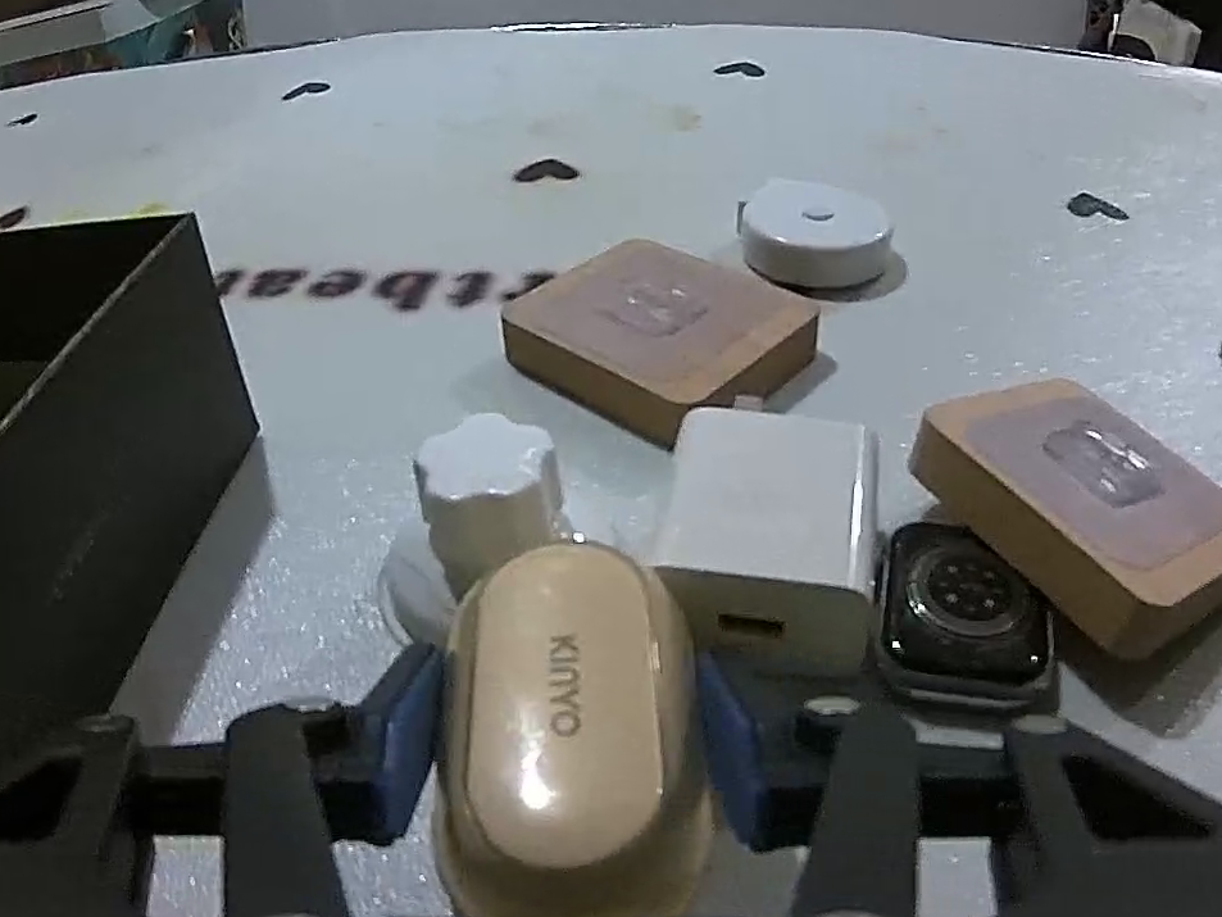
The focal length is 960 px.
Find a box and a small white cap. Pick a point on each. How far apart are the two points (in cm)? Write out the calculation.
Box: at (1117, 532), depth ~ 16.9 cm
Small white cap: at (490, 491), depth ~ 17.9 cm
Gap across the image ~ 12.5 cm
Depth gap = 17.9 - 16.9 = 1.0 cm
Straight-line distance = sqrt(gap across the image**2 + depth gap**2) = sqrt(12.5**2 + 1.0**2) = 12.5 cm
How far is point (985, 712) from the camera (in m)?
0.166
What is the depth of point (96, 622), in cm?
17.9
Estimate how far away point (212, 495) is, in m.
0.230
